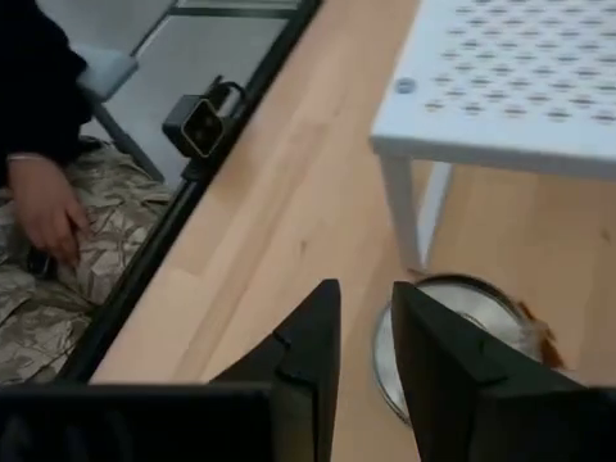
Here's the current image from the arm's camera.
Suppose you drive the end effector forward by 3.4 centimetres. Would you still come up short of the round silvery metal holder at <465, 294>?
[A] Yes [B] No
A

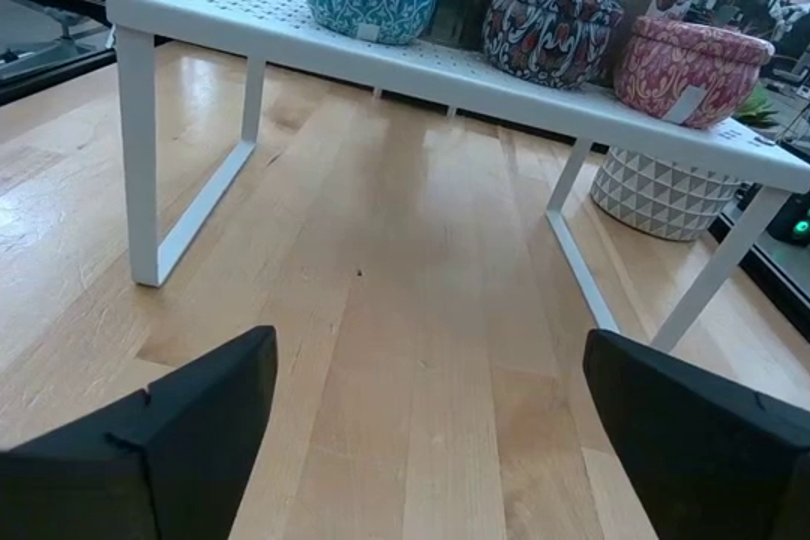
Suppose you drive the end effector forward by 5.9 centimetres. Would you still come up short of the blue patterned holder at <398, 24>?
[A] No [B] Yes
B

